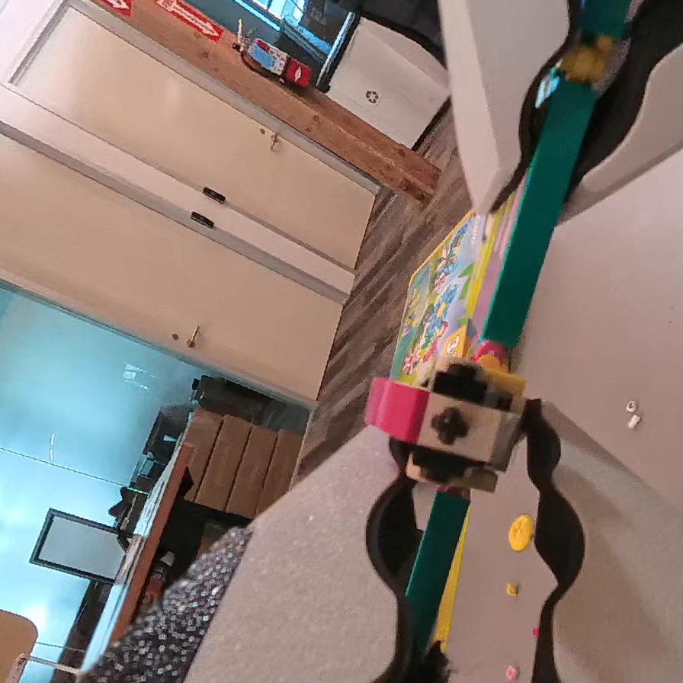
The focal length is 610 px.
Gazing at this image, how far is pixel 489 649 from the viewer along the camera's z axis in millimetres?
454

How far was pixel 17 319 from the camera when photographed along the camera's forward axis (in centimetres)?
414.7

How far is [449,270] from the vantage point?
0.760 meters

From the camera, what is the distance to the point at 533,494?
49.4 centimetres

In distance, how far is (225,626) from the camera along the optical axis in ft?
0.253

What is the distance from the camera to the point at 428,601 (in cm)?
12.0

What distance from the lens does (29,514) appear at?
143.65 inches
